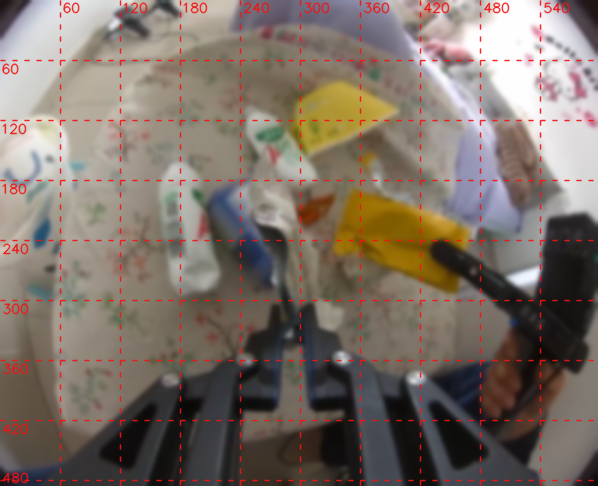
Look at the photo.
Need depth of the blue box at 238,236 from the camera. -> around 187 mm
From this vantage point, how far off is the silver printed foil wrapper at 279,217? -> around 101 mm
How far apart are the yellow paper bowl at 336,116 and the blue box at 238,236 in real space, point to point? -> around 177 mm
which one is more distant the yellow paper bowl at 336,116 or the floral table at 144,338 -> the yellow paper bowl
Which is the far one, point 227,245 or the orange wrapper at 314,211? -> the orange wrapper at 314,211
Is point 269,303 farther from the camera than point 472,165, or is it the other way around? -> point 472,165
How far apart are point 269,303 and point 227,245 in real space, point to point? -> around 68 mm
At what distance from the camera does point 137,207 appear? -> around 181 mm
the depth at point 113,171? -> around 172 mm
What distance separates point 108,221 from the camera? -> around 162 mm
